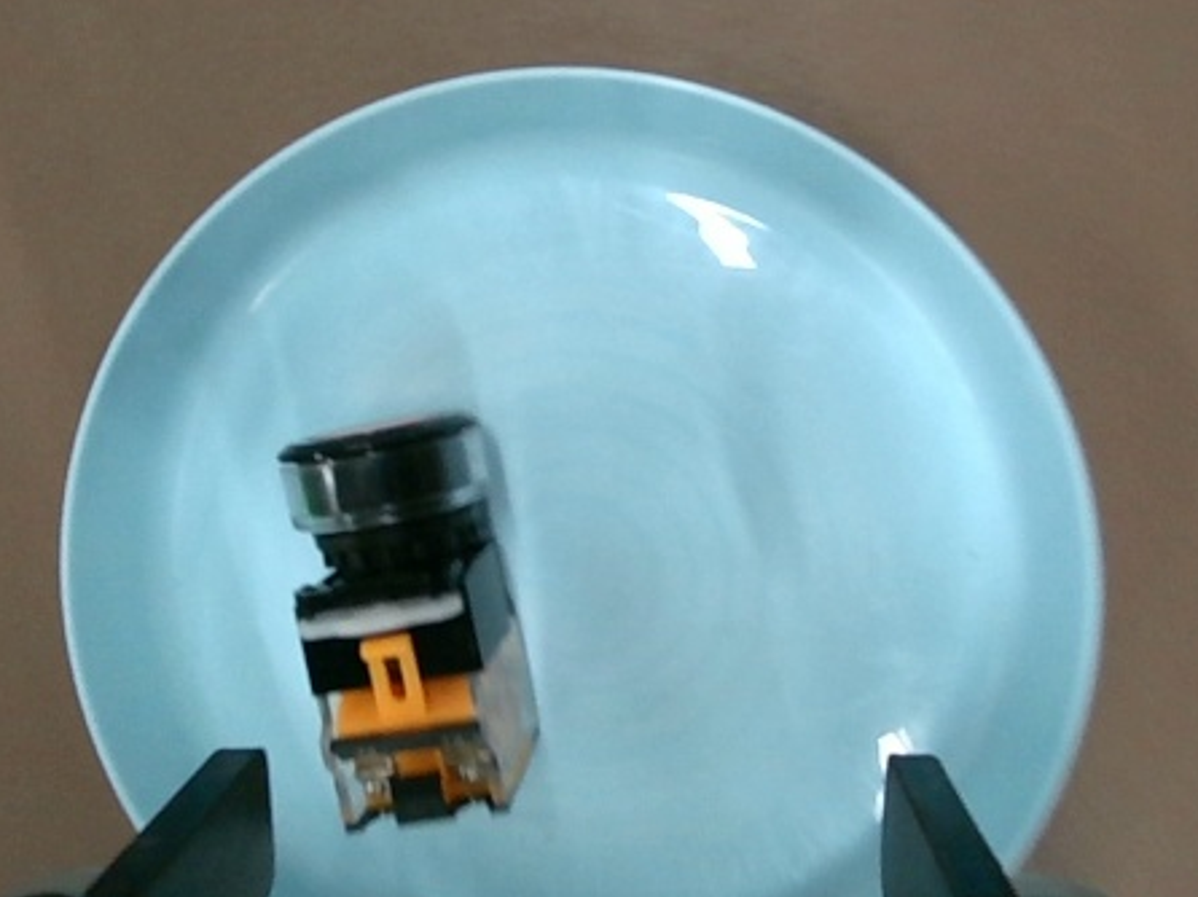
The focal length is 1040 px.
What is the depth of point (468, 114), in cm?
18.4
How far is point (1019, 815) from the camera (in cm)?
18.5
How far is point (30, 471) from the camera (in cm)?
21.0
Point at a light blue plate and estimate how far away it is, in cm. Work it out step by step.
Pixel: (850, 431)
Opposite edges: (63, 559), (1102, 559)
Apparent size = 1102 − 63 = 1039 px
Actual size ≈ 18.6 cm
Distance = focal length × actual size ÷ apparent size = 1040 × 18.6 ÷ 1039 = 18.6 cm
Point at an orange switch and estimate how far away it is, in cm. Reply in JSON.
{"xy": [404, 619], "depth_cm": 17.0}
